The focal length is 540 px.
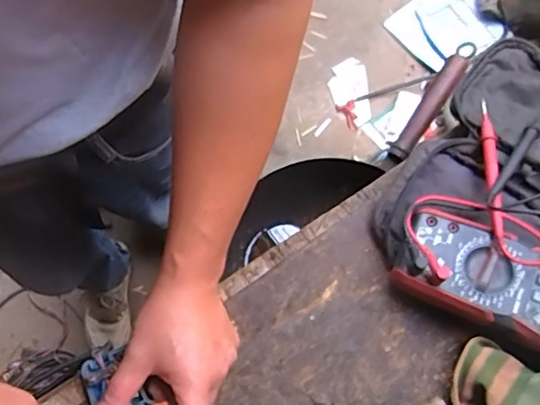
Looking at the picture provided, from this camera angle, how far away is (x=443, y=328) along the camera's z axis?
48.8 centimetres

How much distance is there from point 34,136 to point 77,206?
0.445 feet

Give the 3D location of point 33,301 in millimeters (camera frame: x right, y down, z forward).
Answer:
(-576, 242, 1263)

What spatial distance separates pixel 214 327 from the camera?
1.405ft

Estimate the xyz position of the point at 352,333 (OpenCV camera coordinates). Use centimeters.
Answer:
(7.2, 11.9, 47.9)

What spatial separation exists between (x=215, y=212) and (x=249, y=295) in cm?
11.1

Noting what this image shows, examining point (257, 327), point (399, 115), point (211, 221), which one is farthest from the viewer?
point (399, 115)

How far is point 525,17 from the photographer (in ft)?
4.957

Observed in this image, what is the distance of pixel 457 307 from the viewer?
0.457m

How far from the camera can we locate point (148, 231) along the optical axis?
4.280 feet

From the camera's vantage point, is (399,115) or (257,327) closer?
(257,327)

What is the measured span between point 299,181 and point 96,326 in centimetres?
68.2

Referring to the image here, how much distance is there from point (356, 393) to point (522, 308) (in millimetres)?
155

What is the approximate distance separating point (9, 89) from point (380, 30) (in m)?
1.357

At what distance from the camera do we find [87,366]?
1.455 ft

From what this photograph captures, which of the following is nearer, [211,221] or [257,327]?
[211,221]

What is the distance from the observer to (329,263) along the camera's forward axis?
0.500 m

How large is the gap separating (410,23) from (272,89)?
130.6 cm

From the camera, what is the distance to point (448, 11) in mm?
1534

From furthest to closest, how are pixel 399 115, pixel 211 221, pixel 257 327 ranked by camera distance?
pixel 399 115, pixel 257 327, pixel 211 221

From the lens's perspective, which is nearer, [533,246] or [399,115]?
[533,246]

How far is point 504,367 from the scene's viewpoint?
0.456 m

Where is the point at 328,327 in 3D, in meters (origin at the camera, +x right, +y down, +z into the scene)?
(0.051, 0.114, 0.479)
